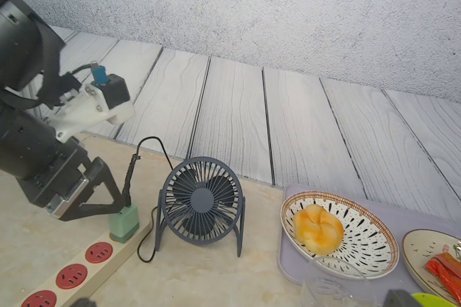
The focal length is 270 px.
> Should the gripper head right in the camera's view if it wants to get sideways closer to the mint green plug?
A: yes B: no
B: no
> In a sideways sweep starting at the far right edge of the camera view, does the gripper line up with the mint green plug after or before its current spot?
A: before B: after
B: after
